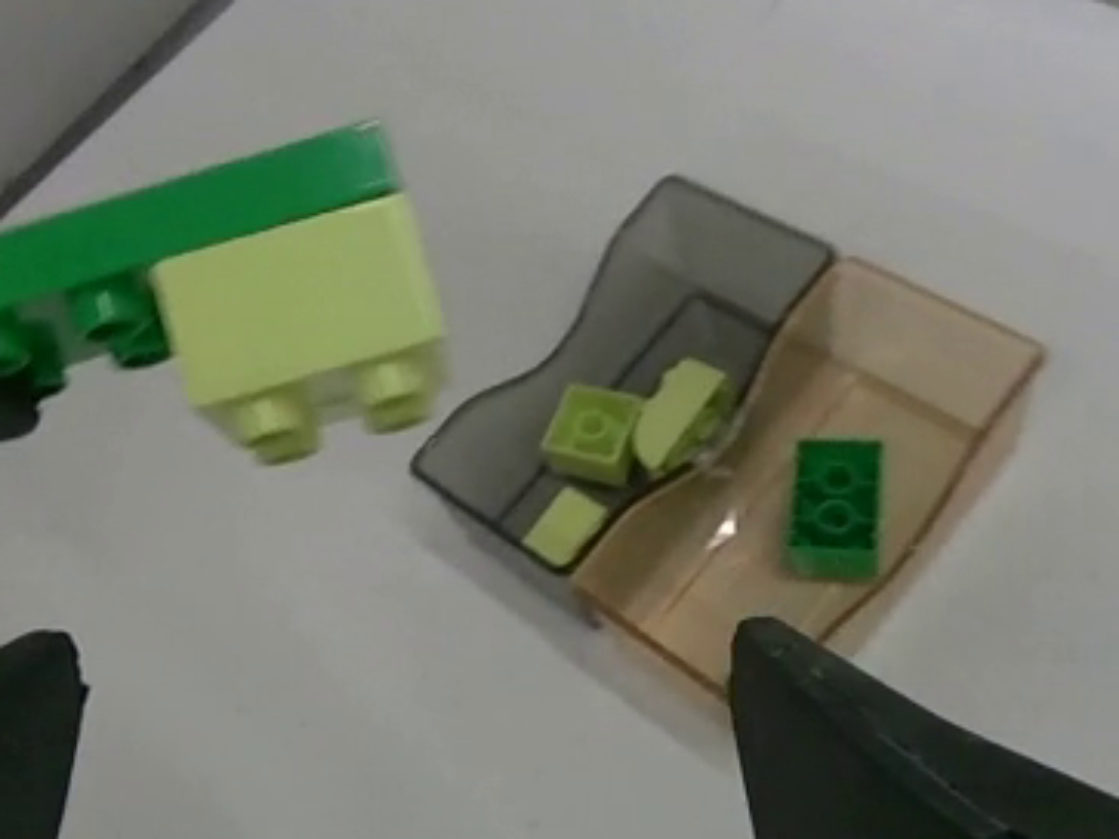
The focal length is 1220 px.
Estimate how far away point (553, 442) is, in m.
0.49
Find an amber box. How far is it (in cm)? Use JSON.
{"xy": [966, 362], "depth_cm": 42.9}
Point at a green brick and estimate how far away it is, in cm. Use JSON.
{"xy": [833, 507], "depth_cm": 43.7}
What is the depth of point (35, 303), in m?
0.15
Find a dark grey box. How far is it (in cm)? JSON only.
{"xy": [704, 208], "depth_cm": 47.2}
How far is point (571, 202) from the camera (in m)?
0.57
